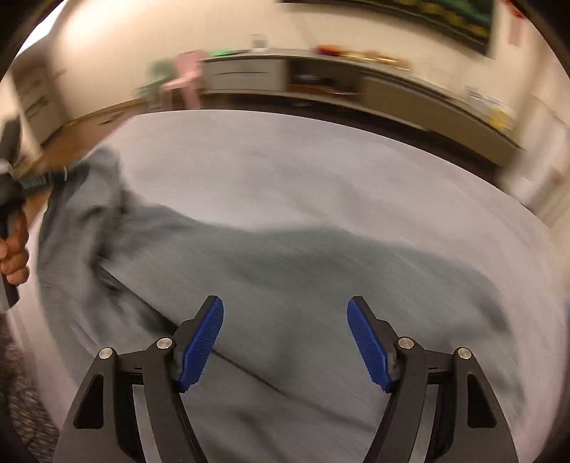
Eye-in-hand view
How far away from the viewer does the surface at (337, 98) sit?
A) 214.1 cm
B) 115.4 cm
B
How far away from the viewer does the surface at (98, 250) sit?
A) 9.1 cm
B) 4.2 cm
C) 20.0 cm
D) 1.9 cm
C
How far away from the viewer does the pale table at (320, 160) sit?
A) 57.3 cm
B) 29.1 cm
B
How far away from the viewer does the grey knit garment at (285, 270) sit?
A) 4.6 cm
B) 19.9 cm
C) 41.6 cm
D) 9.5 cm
B
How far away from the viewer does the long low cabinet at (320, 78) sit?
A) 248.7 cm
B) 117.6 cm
B
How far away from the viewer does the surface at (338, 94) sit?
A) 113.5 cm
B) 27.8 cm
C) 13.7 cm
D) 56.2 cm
A
